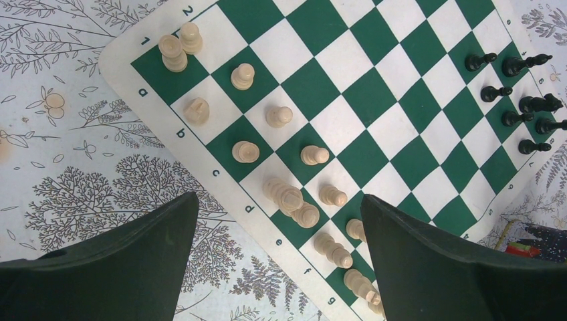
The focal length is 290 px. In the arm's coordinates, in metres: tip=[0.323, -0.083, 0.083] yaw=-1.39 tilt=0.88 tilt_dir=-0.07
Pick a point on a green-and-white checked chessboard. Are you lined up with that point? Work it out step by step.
Green-and-white checked chessboard: at (357, 60)
Spot straight below the gripper: (254, 185)
Gap right in the image: about 0.086 m
Gap up in the image: about 0.102 m
Image right, in the arm's axes = (cos(yaw), sin(yaw)) = (cos(-1.39), sin(-1.39)) = (0.180, -0.984)
Image up, in the arm's axes = (-sin(yaw), cos(yaw)) = (0.984, 0.180)
Move = gap right * image right + gap up * image up = 0.086 * (0.180, -0.984) + 0.102 * (0.984, 0.180) = (0.116, -0.066) m
Target = tip + move = (0.323, -0.083) + (0.116, -0.066) = (0.439, -0.149) m
Length of the move = sqrt(0.116^2 + (-0.066)^2) = 0.133 m
Lined up (within 0.02 m)? 0.133 >= 0.02, so no
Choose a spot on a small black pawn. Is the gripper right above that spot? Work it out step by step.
Small black pawn: at (475, 61)
Spot straight below the gripper: (254, 185)
Gap right in the image: about 0.206 m
Gap up in the image: about 0.110 m
Image right, in the arm's axes = (cos(yaw), sin(yaw)) = (cos(-1.39), sin(-1.39)) = (0.180, -0.984)
Image up, in the arm's axes = (-sin(yaw), cos(yaw)) = (0.984, 0.180)
Move = gap right * image right + gap up * image up = 0.206 * (0.180, -0.984) + 0.110 * (0.984, 0.180) = (0.145, -0.183) m
Target = tip + move = (0.323, -0.083) + (0.145, -0.183) = (0.468, -0.266) m
Length of the move = sqrt(0.145^2 + (-0.183)^2) = 0.233 m
Lined up (within 0.02 m)? 0.233 >= 0.02, so no
